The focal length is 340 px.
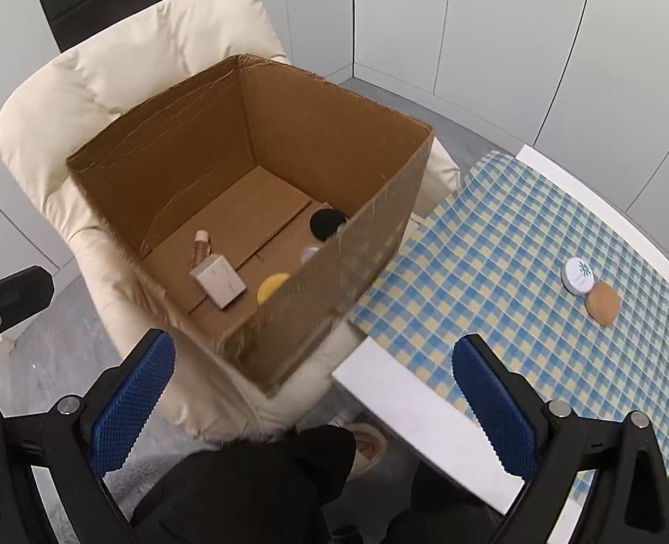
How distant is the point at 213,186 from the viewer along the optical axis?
510 mm

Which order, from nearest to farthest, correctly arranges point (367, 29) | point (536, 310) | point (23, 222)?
point (536, 310)
point (23, 222)
point (367, 29)

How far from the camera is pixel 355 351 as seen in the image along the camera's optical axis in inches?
14.71

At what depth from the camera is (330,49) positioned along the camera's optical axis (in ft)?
3.992

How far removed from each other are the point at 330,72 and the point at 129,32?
3.711 ft

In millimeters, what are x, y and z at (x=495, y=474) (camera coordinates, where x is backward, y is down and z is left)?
(-299, 230, -181)

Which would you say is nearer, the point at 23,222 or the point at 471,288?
the point at 471,288

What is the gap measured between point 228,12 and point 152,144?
28.2cm

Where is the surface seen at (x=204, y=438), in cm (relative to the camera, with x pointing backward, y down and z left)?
(-28.6, 16.6, 12.3)

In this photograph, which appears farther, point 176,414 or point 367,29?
point 367,29

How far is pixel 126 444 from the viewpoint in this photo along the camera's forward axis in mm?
71

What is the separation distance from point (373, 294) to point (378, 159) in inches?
6.38

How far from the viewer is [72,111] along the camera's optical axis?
1.112ft

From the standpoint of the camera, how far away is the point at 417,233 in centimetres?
43.7

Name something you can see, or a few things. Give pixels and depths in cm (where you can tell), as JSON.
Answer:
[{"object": "black puff", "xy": [328, 222]}, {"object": "open cardboard box", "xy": [365, 243]}, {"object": "cream armchair", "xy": [52, 111], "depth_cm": 31.3}, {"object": "white jar", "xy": [579, 275], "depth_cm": 39.5}, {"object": "white carton", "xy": [221, 280], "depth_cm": 39.5}, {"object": "checked tablecloth", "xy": [502, 249], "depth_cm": 43.6}]

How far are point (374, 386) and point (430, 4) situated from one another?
126.4cm

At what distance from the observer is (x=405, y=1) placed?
0.967 m

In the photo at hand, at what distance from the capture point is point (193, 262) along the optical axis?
1.503 feet
